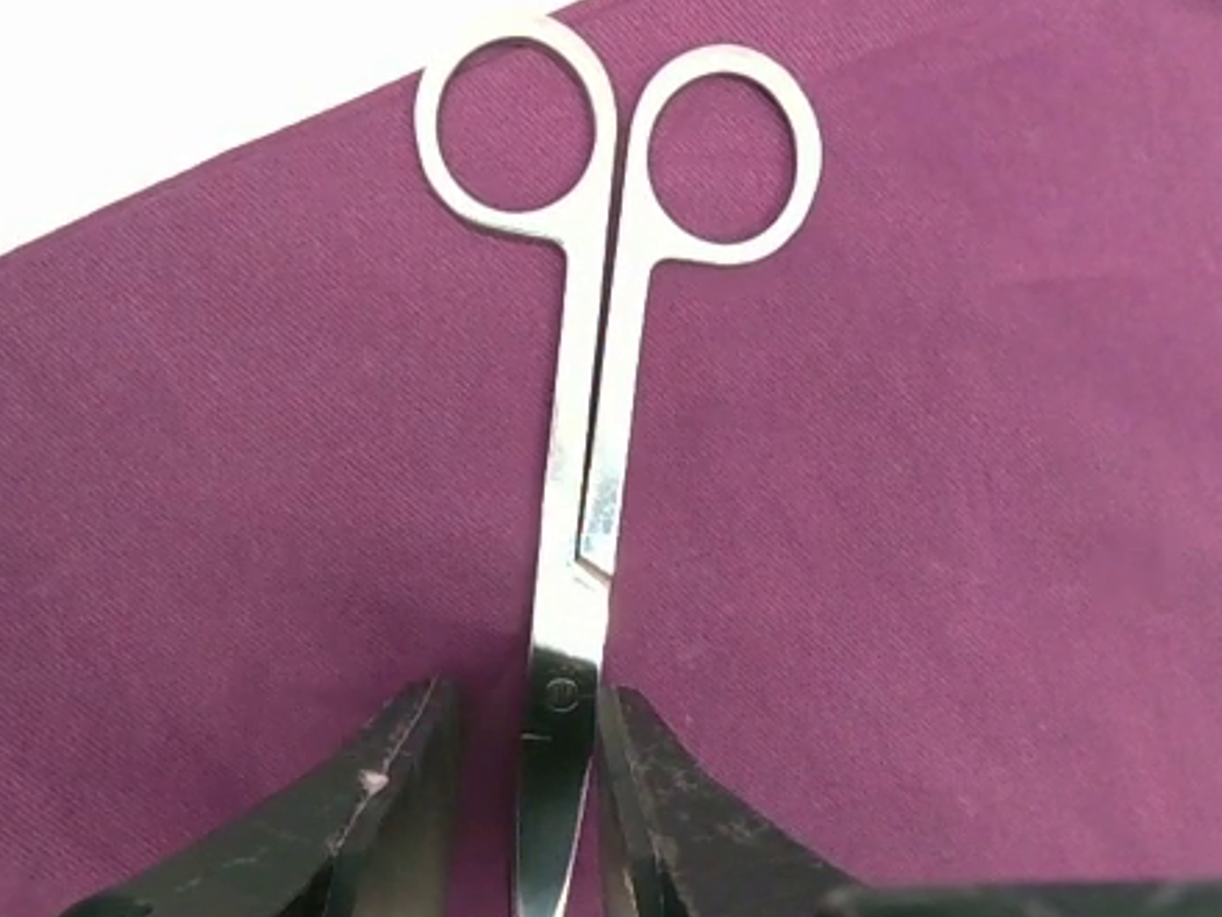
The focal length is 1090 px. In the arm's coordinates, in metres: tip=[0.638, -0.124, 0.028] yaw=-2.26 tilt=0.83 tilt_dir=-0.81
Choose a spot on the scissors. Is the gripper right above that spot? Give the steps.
Scissors: at (590, 418)
Going straight down, the gripper lands at: (518, 699)
Gap right in the picture ~ 0.010 m
Gap up in the picture ~ 0.040 m
Picture right, in the arm's axes = (cos(yaw), sin(yaw)) = (cos(-2.26), sin(-2.26)) = (-0.636, -0.772)
Picture up, in the arm's axes = (-sin(yaw), cos(yaw)) = (0.772, -0.636)
Move = gap right * picture right + gap up * picture up = 0.010 * (-0.636, -0.772) + 0.040 * (0.772, -0.636) = (0.025, -0.033) m
Goal = tip + move = (0.638, -0.124) + (0.025, -0.033) = (0.663, -0.157) m
Length of the move = sqrt(0.025**2 + (-0.033)**2) = 0.041 m
Lined up (within 0.02 m)? 0.041 >= 0.02, so no
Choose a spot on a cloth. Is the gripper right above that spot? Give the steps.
Cloth: at (1034, 557)
Going straight down, the gripper lands at: (518, 699)
Gap right in the picture ~ 0.076 m
Gap up in the picture ~ 0.019 m
Picture right, in the arm's axes = (cos(yaw), sin(yaw)) = (cos(-2.26), sin(-2.26)) = (-0.636, -0.772)
Picture up, in the arm's axes = (-sin(yaw), cos(yaw)) = (0.772, -0.636)
Move = gap right * picture right + gap up * picture up = 0.076 * (-0.636, -0.772) + 0.019 * (0.772, -0.636) = (-0.034, -0.071) m
Goal = tip + move = (0.638, -0.124) + (-0.034, -0.071) = (0.604, -0.195) m
Length of the move = sqrt((-0.034)**2 + (-0.071)**2) = 0.079 m
Lined up (within 0.02 m)? 0.079 >= 0.02, so no
